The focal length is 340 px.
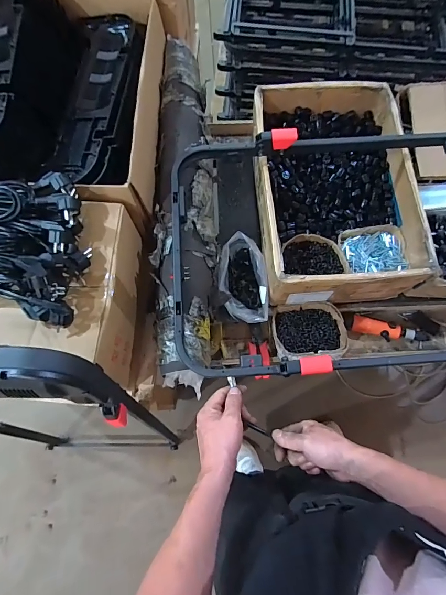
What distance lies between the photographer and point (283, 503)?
1.789 feet

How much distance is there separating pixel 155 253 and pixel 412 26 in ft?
8.056

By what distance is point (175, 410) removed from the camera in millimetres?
1397

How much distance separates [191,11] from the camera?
104.4 centimetres

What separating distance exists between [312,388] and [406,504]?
1010 mm

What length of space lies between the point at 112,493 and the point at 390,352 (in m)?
1.223

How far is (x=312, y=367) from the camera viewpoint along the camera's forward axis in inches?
22.07

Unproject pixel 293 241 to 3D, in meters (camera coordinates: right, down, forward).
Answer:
(0.176, -0.140, 0.839)

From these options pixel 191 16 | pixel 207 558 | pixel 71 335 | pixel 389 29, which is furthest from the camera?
pixel 389 29

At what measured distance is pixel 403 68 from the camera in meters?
1.597

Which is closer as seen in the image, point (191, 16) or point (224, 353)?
point (224, 353)

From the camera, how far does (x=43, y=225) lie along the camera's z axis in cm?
58.7

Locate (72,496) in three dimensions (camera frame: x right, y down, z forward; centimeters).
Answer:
(-60.4, 80.1, 139.3)

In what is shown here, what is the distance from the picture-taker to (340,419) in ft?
4.743

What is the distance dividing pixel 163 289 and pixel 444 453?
163.4 centimetres

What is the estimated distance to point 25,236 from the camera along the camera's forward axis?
606 millimetres

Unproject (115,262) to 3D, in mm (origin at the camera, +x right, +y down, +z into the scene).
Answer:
(-200, -66, 639)

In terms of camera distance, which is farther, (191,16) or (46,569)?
(46,569)

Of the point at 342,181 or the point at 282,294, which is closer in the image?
the point at 282,294

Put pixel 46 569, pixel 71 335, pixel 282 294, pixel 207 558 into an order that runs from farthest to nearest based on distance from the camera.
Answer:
1. pixel 46 569
2. pixel 282 294
3. pixel 71 335
4. pixel 207 558

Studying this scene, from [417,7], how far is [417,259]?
5.875 feet

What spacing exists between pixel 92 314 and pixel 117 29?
0.681m

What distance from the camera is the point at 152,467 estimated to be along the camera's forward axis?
4.626ft
